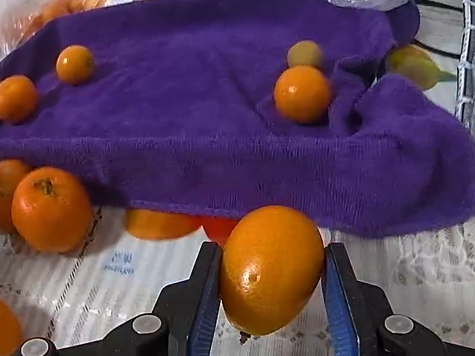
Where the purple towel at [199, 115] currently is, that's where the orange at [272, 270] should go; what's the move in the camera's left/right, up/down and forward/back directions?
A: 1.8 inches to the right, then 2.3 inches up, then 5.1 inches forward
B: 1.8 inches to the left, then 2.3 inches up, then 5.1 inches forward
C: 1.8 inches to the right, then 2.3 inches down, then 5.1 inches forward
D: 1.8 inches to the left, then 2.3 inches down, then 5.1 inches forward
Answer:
B: 1.8 inches to the left, then 2.3 inches up, then 5.1 inches forward
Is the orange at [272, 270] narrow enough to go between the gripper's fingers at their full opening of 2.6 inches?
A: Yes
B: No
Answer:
A: Yes
